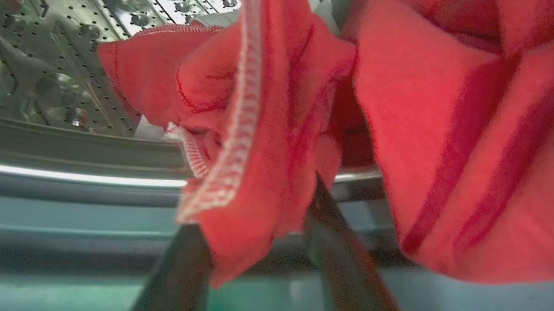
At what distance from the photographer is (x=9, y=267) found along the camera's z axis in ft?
0.298

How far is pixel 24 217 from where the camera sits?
97 millimetres

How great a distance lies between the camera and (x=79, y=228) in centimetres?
10.2

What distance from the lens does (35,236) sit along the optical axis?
97mm
